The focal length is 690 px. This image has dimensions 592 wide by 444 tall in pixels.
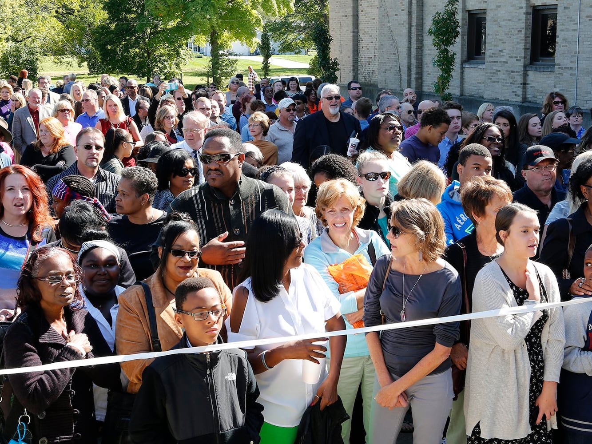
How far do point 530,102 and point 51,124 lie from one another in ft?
48.0

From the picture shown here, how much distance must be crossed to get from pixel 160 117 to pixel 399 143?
3.81 meters

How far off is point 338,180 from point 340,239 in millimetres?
407

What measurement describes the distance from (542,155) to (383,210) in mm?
1357

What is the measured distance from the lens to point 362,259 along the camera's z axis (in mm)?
4233

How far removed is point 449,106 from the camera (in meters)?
9.57

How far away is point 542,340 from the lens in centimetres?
376

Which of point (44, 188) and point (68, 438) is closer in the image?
point (68, 438)

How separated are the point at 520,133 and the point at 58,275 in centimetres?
651

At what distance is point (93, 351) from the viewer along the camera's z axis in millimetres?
3704

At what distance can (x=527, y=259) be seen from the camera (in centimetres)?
378

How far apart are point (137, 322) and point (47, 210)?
76.4 inches

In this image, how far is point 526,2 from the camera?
18.3 metres

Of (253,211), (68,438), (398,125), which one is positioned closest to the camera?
(68,438)

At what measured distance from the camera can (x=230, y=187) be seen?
4.74 metres

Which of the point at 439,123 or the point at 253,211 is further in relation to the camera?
the point at 439,123

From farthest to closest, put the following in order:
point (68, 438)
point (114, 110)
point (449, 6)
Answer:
point (449, 6) > point (114, 110) > point (68, 438)

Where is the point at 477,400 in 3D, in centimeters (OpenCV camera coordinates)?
(101, 99, 377)

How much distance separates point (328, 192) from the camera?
14.3ft

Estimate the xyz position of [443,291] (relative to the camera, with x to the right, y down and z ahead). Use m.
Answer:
(0.79, 0.37, 3.66)

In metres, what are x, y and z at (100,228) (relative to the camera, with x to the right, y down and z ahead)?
(-1.34, 0.05, 4.80)

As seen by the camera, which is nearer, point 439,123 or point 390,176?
point 390,176

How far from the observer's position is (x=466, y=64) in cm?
2164
